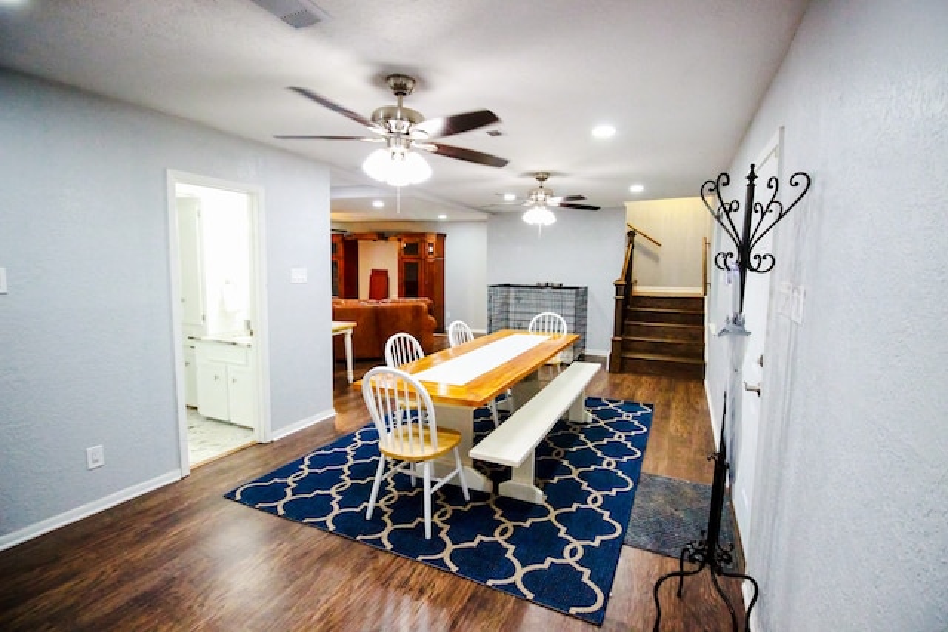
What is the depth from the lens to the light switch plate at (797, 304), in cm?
149.5
